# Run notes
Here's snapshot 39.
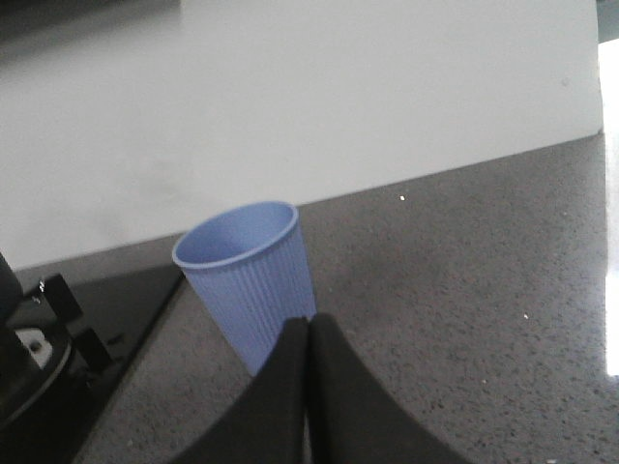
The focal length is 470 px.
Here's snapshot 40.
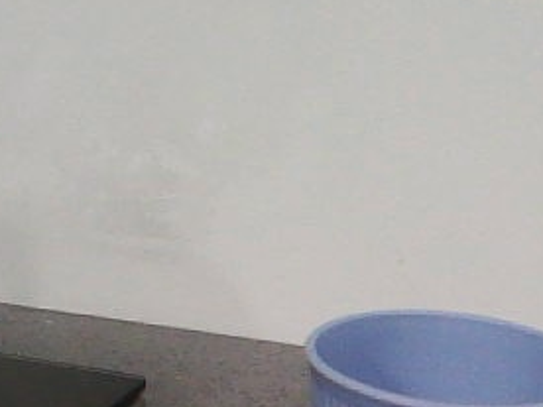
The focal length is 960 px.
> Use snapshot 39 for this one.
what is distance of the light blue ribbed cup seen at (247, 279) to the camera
0.269 meters.
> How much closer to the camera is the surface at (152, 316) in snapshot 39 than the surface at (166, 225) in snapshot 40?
0.171 meters.
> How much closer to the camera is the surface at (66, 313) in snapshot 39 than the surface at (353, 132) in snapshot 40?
0.117 meters.
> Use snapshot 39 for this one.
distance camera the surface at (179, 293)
0.481 meters.
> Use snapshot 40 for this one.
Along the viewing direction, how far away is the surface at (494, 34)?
0.536 meters.
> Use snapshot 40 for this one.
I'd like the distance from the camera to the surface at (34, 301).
0.647 meters.
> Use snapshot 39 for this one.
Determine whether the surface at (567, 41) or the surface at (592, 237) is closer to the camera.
The surface at (592, 237).
